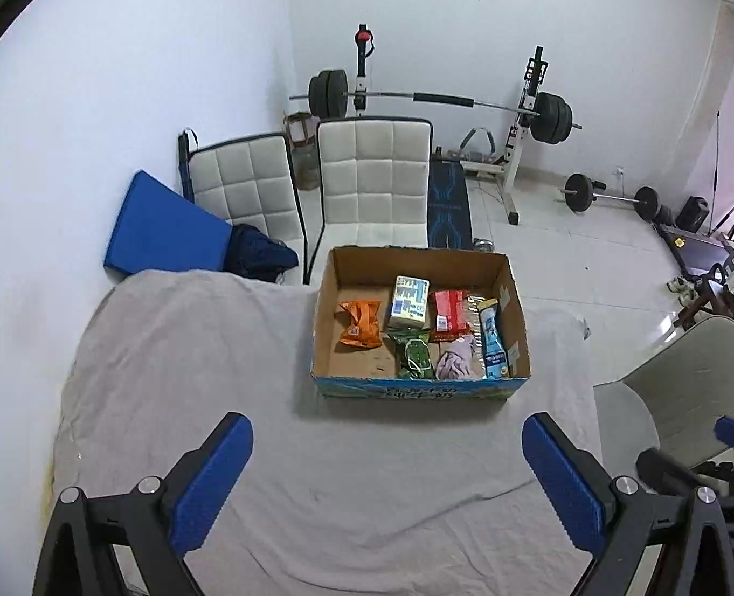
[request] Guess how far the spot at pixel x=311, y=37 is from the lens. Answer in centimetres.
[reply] 153.9
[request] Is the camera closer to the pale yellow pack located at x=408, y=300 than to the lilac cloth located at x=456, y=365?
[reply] No.
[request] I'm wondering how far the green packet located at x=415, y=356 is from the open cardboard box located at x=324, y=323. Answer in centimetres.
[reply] 16.1
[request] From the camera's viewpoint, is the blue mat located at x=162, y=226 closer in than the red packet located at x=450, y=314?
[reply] No.
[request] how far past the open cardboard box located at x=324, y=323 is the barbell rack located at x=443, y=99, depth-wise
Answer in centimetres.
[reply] 97.6
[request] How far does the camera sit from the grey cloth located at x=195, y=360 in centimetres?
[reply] 57.7
